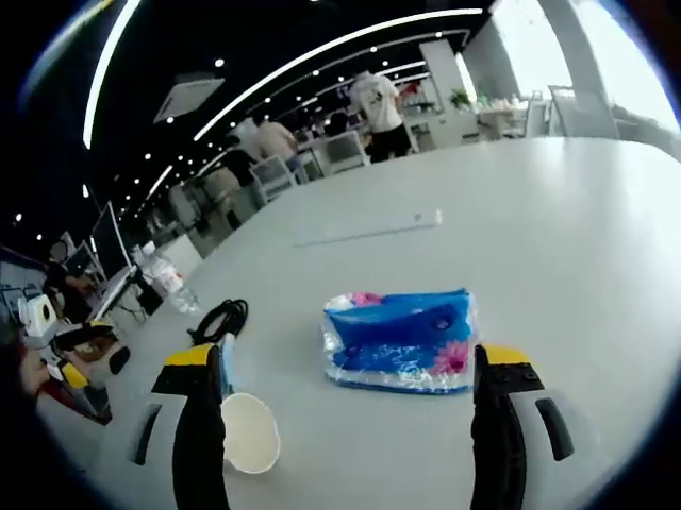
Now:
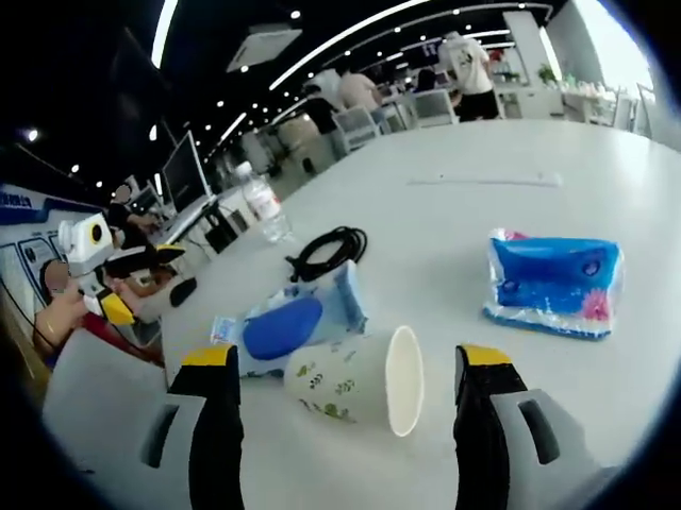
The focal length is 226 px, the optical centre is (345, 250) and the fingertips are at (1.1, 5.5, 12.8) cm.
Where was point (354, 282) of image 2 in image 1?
[229, 354]
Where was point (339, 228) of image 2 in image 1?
[226, 301]
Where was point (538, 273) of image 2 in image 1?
[381, 335]
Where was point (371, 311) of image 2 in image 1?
[243, 380]
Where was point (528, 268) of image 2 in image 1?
[368, 332]
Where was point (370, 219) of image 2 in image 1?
[258, 286]
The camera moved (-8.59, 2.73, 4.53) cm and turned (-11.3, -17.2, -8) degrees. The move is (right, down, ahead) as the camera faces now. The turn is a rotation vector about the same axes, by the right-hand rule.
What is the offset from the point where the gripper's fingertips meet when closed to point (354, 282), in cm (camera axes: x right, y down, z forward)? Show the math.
In image 1: (229, 354)
Lens distortion: too large to triangulate
Depth ~ 23.3 cm
Right of the camera = (x - centre x) * depth / focal length = (354 - 345) * 23.3 / 226 = 0.9 cm
Down from the camera = (y - centre y) * depth / focal length = (282 - 250) * 23.3 / 226 = 3.3 cm
Offset = (right, down, depth) - fingertips = (0.9, 3.3, 23.3) - (1.1, 5.5, 12.8) = (-0.2, -2.2, 10.5) cm
Between the fingers? no
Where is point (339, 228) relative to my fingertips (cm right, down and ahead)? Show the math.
In image 1: (226, 301)
Lens distortion: too large to triangulate
Depth ~ 35.1 cm
Right of the camera = (x - centre x) * depth / focal length = (339 - 345) * 35.1 / 226 = -0.9 cm
Down from the camera = (y - centre y) * depth / focal length = (228 - 250) * 35.1 / 226 = -3.4 cm
Offset = (right, down, depth) - fingertips = (-0.9, -3.4, 35.1) - (1.1, 5.5, 12.8) = (-2.0, -8.9, 22.3) cm
Between the fingers? no
